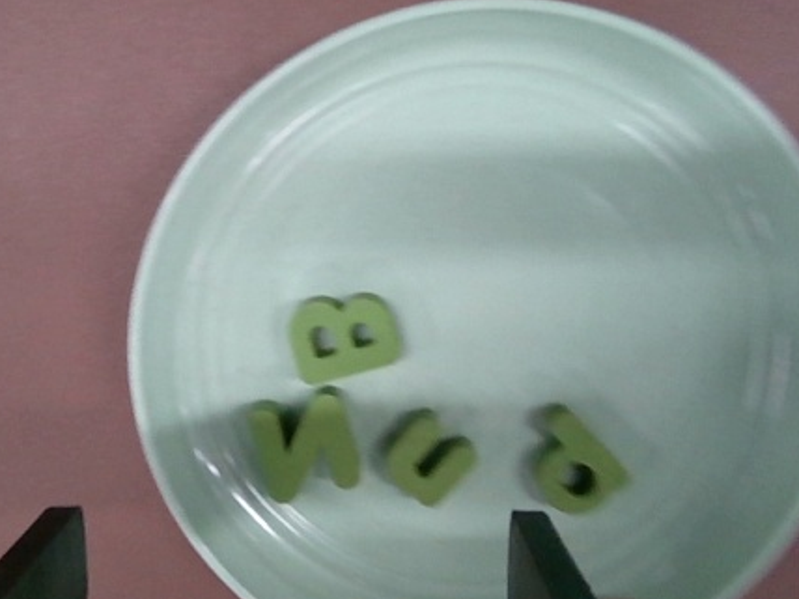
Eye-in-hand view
I need the offset from my fingertips to the pale green plate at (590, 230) along my own left/right, up/down and forward/back axes.
right: 8.4 cm, then up: 7.1 cm, then forward: 5.8 cm

Does reaching the small green letter at (346, 338) mean moving the hand left or right?
right

the depth at the small green letter at (346, 338)?
about 21.8 cm

